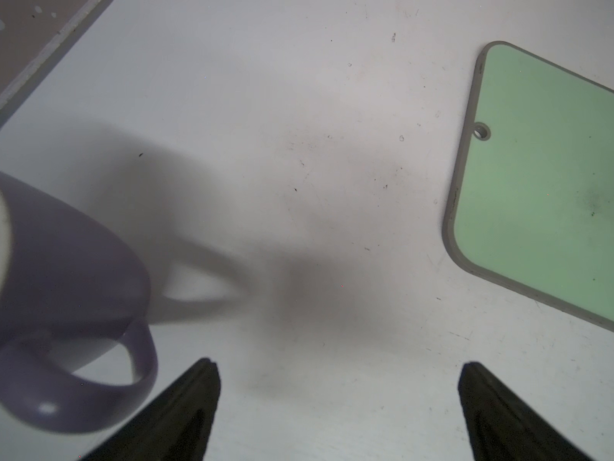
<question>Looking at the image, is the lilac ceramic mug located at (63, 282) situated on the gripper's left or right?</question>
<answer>The lilac ceramic mug located at (63, 282)? left.</answer>
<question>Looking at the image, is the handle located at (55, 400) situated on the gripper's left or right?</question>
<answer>The handle located at (55, 400)? left.</answer>
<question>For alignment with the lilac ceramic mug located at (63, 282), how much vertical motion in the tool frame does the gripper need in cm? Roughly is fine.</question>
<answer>Should be 3 centimetres up.</answer>
